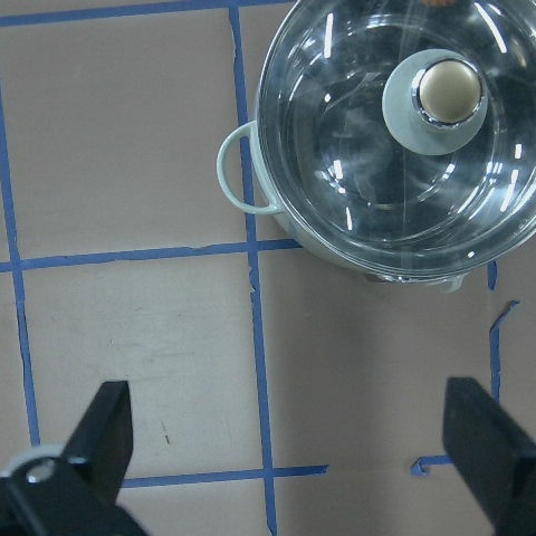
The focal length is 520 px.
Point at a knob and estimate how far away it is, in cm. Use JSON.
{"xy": [446, 92], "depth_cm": 31.4}
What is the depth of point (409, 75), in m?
0.331
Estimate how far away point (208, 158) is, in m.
0.513
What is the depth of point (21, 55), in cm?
50.6
